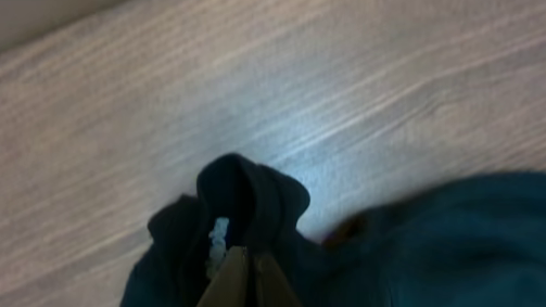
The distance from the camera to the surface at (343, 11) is 0.264 meters.
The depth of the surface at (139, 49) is 0.254 meters.
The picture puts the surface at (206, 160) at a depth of 0.245 meters.
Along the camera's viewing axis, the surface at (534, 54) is 0.265 meters out.
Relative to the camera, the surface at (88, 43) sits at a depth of 0.253 meters.
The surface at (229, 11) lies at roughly 0.261 meters from the camera.
